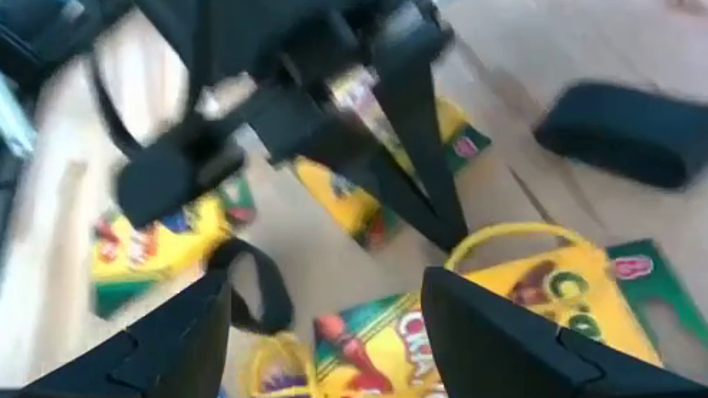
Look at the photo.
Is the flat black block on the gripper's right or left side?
Looks like right.

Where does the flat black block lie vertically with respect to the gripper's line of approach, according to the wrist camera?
A correction of 3.0 centimeters up.

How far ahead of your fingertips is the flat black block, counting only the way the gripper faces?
Approximately 4.7 centimeters.

